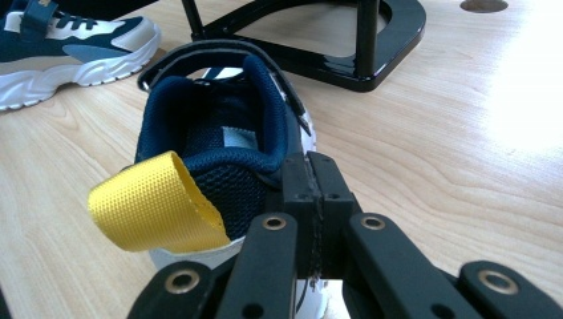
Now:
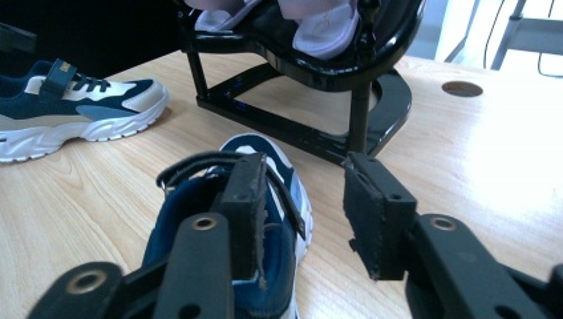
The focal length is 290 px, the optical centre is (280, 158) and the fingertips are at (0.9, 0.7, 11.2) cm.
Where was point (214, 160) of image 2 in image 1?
[199, 52]
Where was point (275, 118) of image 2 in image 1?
[275, 48]
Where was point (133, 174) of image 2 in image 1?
[129, 113]
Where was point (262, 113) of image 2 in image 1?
[261, 44]
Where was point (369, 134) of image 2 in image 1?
[379, 55]
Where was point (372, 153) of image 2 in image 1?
[382, 73]
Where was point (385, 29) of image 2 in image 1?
out of view
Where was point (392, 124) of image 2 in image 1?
[403, 44]
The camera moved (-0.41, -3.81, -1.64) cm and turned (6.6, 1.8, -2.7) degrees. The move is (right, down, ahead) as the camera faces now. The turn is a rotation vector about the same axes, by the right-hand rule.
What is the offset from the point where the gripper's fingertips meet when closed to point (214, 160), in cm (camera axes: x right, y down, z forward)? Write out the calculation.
Same point in image 1: (199, 52)
Lens distortion: small
Corrected for the turn = (199, 52) rotated by (-6.6, -1.8, 2.7) degrees = (196, 84)
Disparity in y = 84 − 160 = -76 px
Pixels from centre = 84 − 158 = -74 px
Depth = (focal length × move down − pixels from centre × move ahead) / disparity = (290 × (-3.81) − (-74) × (-1.64)) / (-76) = (-1104.9 − 121.36) / (-76) = -1226.26 / (-76) = 16.1 cm
Right of the camera = (x − centre x) × depth / focal length = (214 − 280) × 16.1 / 290 = -3.7 cm
Down from the camera = (y − centre y) × depth / focal length = (160 − 158) × 16.1 / 290 = 0.1 cm
From the fingertips = (right, down, depth) − fingertips = (-3.7, 0.1, 16.1) − (0.9, 0.7, 11.2) = (-4.6, -0.6, 4.9) cm
Would closing now pinch that exact spot? no
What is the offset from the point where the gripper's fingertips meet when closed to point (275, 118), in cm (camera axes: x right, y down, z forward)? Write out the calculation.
Same point in image 1: (275, 48)
Lens distortion: small
Corrected for the turn = (275, 48) rotated by (-6.6, -1.8, 2.7) degrees = (270, 84)
Disparity in y = 84 − 118 = -34 px
Pixels from centre = 84 − 158 = -74 px
Depth = (focal length × move down − pixels from centre × move ahead) / disparity = (290 × (-3.81) − (-74) × (-1.64)) / (-34) = (-1104.9 − 121.36) / (-34) = -1226.26 / (-34) = 36.1 cm
Right of the camera = (x − centre x) × depth / focal length = (275 − 280) × 36.1 / 290 = -0.6 cm
Down from the camera = (y − centre y) × depth / focal length = (118 − 158) × 36.1 / 290 = -5.0 cm
From the fingertips = (right, down, depth) − fingertips = (-0.6, -5.0, 36.1) − (0.9, 0.7, 11.2) = (-1.5, -5.7, 24.9) cm
Would closing now pinch that exact spot? no
